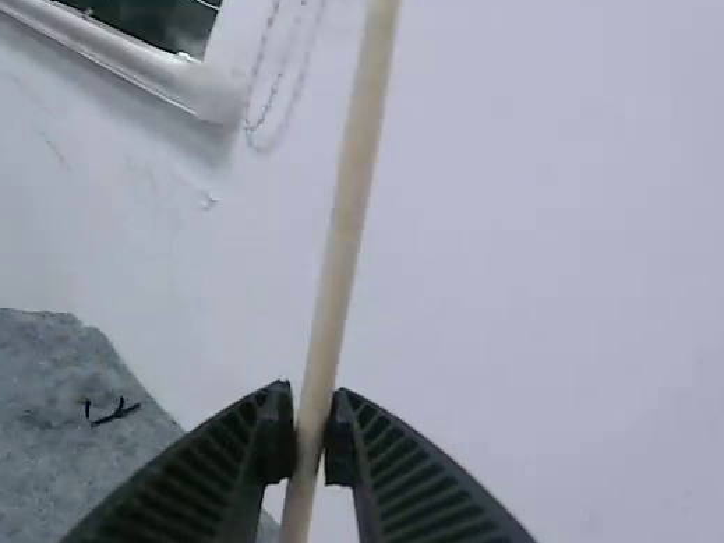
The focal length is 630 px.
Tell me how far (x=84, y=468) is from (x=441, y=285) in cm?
28.1

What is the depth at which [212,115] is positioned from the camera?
51.7cm

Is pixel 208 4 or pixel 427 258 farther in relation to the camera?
pixel 208 4

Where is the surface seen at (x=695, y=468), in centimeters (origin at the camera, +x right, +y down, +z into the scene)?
(16.5, 9.8, 32.5)

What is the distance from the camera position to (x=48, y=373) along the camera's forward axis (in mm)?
511

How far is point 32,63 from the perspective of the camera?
668mm

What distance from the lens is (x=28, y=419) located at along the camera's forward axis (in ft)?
1.51

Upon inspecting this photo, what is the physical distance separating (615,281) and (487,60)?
6.18 inches

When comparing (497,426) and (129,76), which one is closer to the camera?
(497,426)

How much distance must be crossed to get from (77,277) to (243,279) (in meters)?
0.23

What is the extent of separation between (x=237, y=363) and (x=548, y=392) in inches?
9.48

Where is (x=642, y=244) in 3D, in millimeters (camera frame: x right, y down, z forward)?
(148, -14, 344)

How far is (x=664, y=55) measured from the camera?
34.6 cm

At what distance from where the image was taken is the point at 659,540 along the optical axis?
0.33 meters

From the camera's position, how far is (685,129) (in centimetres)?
33.8

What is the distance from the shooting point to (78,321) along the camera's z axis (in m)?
0.59
